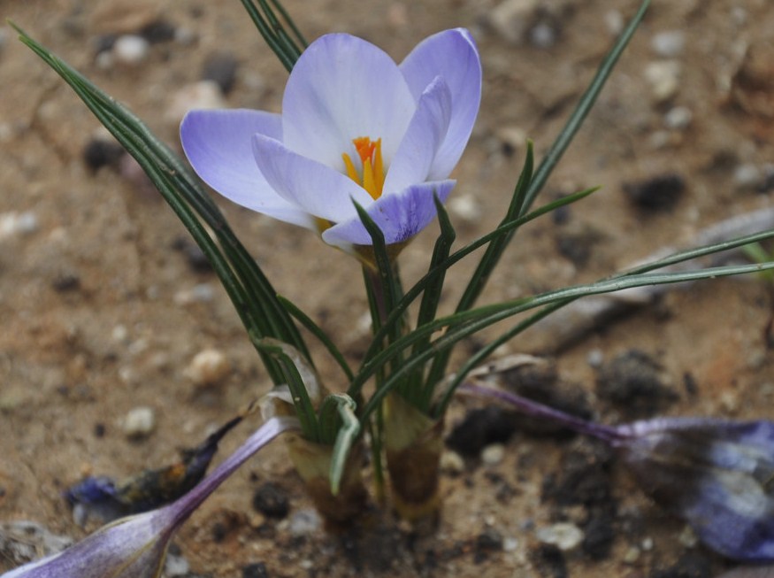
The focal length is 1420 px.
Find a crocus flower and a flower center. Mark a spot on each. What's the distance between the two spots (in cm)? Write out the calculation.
Crocus flower: at (348, 137), depth ≈ 23.0 cm
Flower center: at (368, 165), depth ≈ 22.2 cm
Gap in the image plane ≈ 0.6 cm
Depth gap = 23.0 - 22.2 = 0.8 cm
Distance = sqrt(gap in the image plane^2 + depth gap^2) = sqrt(0.6^2 + 0.8^2) = 1.0 cm
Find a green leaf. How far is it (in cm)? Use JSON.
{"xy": [189, 211], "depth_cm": 23.0}
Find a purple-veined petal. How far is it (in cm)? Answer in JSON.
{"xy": [458, 80], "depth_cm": 21.9}
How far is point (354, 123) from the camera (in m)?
0.228
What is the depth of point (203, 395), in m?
0.304
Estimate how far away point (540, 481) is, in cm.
28.9
